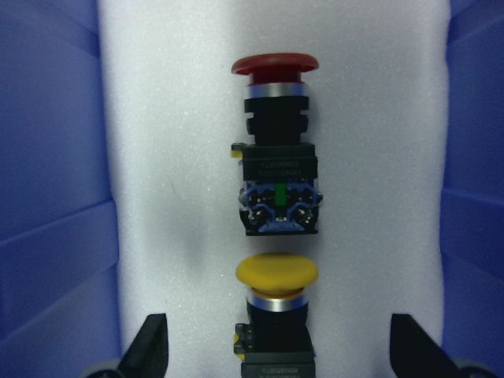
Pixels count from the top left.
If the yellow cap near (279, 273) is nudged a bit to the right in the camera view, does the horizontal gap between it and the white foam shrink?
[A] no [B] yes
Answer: A
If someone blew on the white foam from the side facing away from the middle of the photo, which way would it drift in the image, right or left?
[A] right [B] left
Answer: A
